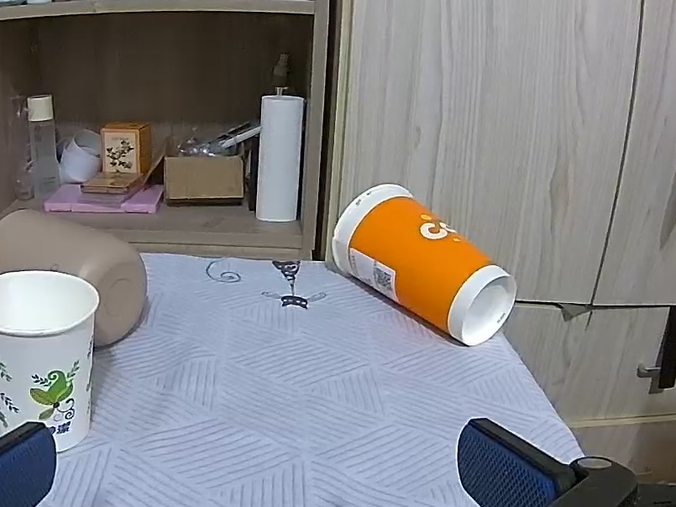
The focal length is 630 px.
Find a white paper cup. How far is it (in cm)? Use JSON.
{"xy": [49, 368], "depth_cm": 28.5}
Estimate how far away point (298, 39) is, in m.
0.906
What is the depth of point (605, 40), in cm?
64.4
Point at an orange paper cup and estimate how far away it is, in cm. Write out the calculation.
Position in the image: (390, 239)
Endpoints: (400, 305), (448, 226)
Span in pixels = sqrt((448 - 400)^2 + (305 - 226)^2) = 92 px
Actual span ≈ 6.9 cm
Distance = focal length * actual span / span in pixels = 630 * 6.9 / 92 = 47.2 cm
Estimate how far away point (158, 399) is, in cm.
35.9
